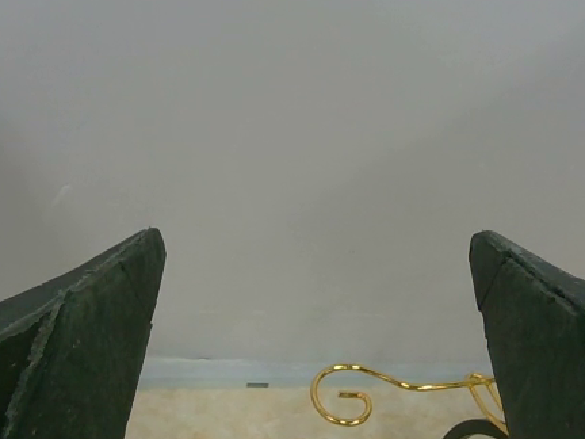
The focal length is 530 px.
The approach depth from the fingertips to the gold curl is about 5.9 centimeters.
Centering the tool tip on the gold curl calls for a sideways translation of 12.1 centimeters right.
